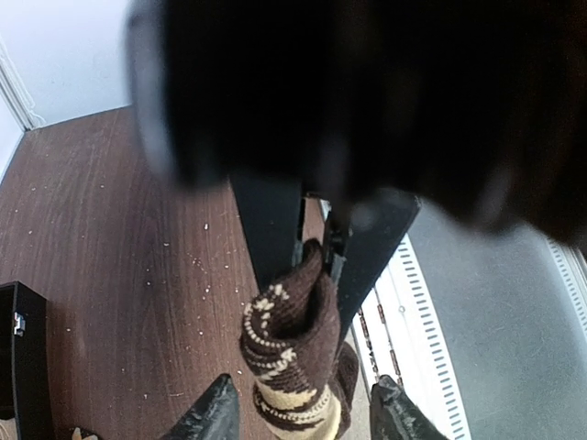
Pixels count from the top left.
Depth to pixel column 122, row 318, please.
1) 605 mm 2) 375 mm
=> 2
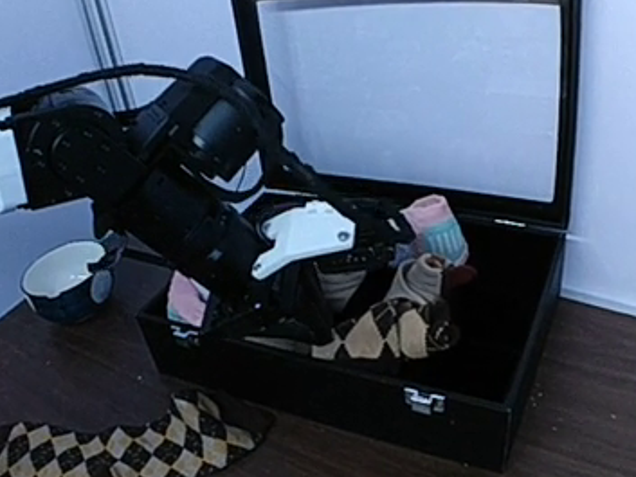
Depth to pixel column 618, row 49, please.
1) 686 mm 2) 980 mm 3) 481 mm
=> 3
